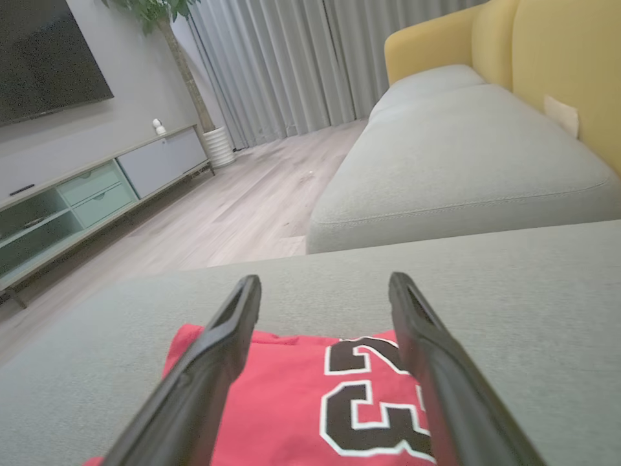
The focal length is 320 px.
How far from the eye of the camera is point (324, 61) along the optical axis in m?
3.506

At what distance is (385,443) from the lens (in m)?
0.149

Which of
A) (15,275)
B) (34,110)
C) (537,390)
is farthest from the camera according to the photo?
(34,110)

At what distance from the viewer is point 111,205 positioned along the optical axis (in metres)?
2.176

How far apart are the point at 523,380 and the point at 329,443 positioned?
134 mm

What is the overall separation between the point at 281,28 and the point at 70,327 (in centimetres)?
376.7

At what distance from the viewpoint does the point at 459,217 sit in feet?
1.732

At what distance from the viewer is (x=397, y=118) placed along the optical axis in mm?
1127

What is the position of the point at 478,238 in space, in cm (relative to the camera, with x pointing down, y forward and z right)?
(0.6, 37.4, 20.1)

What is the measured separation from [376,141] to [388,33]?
9.560 feet

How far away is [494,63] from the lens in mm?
1410

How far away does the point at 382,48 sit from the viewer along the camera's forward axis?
332.0cm

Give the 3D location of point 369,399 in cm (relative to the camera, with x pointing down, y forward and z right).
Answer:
(9.4, 17.1, 3.3)

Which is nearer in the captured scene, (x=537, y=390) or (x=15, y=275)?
(x=537, y=390)

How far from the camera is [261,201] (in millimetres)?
2014

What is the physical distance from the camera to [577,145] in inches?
22.72

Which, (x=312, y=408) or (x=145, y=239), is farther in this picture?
(x=145, y=239)

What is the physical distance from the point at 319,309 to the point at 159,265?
1495mm

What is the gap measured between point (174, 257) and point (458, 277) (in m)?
1.569

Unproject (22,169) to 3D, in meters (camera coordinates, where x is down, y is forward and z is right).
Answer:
(-0.396, 2.005, -1.786)

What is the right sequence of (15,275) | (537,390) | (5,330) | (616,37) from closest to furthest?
1. (537,390)
2. (616,37)
3. (5,330)
4. (15,275)

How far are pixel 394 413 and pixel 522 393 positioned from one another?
90 mm

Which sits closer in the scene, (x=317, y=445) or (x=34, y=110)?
(x=317, y=445)
